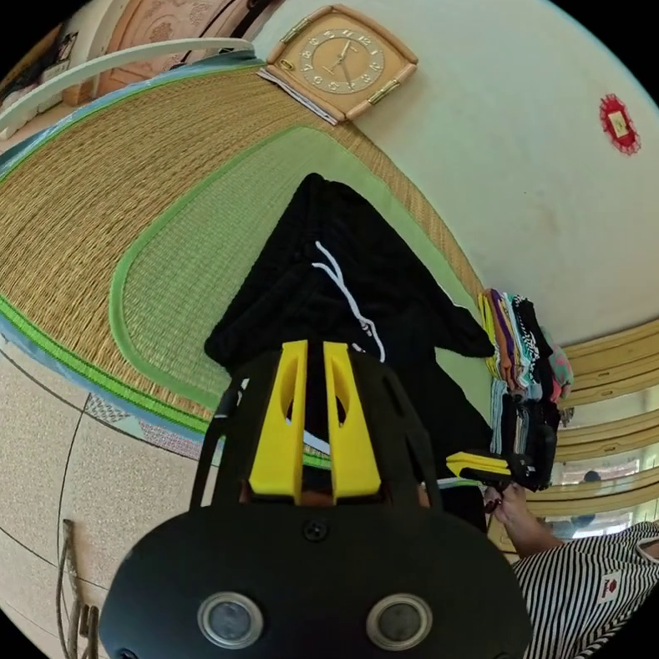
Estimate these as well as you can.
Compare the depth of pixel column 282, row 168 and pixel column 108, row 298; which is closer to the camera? pixel column 108, row 298
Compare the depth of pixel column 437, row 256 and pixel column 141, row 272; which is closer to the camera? pixel column 141, row 272
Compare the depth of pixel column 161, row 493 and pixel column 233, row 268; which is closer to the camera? pixel column 233, row 268
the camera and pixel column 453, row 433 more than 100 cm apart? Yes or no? No.
